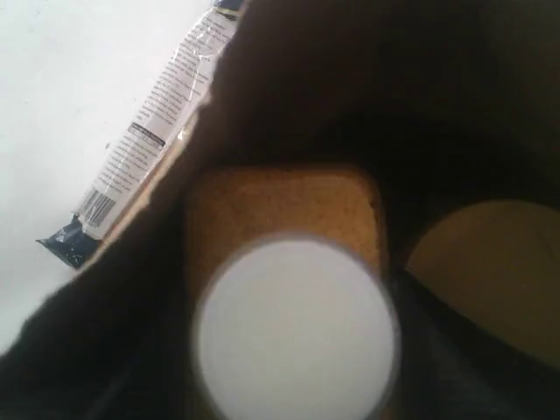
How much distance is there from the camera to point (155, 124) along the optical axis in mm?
342

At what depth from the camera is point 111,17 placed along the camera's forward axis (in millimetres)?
376

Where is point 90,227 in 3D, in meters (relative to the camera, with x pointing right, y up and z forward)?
(-0.139, -0.026, 0.319)

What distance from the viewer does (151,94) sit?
0.349 meters

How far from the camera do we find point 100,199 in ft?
1.065

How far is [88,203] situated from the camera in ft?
1.072

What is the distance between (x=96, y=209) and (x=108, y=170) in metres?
0.032

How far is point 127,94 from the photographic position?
0.361 m

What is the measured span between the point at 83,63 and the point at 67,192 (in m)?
0.110

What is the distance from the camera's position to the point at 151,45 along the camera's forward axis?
1.218 ft

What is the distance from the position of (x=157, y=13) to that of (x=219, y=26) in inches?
2.49

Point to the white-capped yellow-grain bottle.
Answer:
(293, 325)

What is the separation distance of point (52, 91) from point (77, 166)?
0.230 ft

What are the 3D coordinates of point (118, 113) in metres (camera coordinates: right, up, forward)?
(-0.132, 0.064, 0.357)

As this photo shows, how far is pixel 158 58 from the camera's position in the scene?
1.208ft
